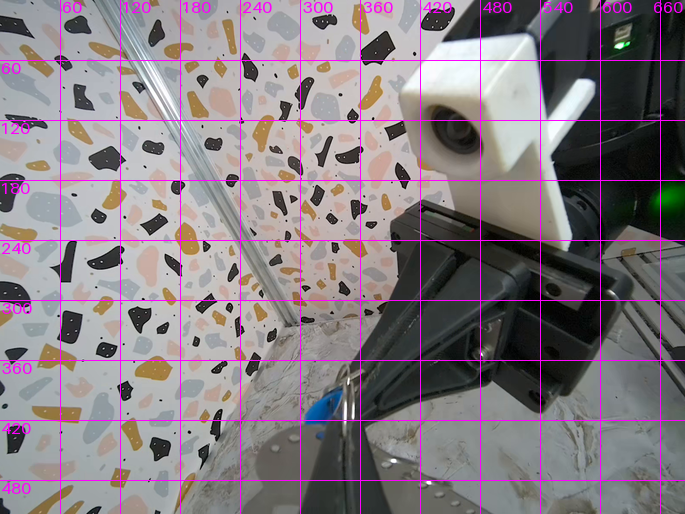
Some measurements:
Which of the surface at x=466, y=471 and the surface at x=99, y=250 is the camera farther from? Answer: surface at x=99, y=250
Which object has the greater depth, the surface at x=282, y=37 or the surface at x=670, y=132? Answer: surface at x=282, y=37
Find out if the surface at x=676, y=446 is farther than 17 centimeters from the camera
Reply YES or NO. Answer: YES.
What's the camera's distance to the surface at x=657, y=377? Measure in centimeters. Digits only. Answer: 36.8
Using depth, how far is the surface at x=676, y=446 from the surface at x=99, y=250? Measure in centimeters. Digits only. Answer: 81.8
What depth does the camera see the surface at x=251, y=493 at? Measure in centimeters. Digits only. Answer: 44.4
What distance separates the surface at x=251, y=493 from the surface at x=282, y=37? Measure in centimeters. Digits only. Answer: 73.3
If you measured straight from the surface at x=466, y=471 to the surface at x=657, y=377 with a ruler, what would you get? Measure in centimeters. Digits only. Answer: 27.3
